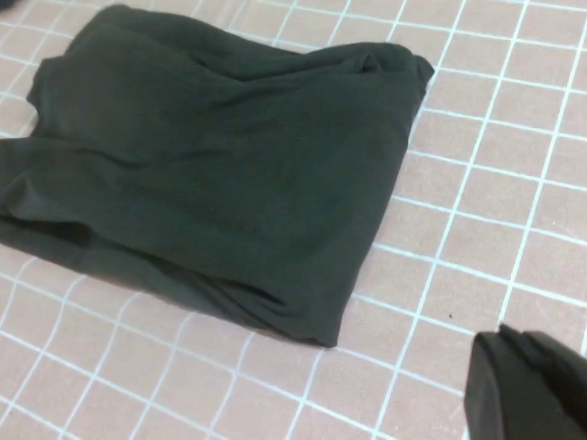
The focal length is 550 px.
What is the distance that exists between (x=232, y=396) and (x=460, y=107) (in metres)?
0.27

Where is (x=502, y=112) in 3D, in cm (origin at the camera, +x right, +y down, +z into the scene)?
(15.5, -7.9, 40.9)

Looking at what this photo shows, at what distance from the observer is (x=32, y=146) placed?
17.57 inches

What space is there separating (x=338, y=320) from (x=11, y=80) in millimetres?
411

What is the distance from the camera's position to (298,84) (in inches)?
16.29

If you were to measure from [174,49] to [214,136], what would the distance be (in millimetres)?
106

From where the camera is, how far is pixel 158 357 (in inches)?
15.07

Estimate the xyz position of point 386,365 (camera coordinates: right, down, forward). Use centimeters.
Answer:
(5.8, 9.1, 34.6)

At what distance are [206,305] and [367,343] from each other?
115 mm

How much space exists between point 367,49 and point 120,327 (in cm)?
27.2

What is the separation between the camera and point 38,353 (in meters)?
0.41

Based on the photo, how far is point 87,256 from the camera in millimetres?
427

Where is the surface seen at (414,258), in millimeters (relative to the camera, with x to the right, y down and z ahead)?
(82, 26, 374)

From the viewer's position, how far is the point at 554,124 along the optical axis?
395 millimetres

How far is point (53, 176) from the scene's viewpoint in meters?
0.42

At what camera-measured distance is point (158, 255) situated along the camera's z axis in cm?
38.7

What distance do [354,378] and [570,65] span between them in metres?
0.28

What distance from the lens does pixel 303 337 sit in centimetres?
35.0
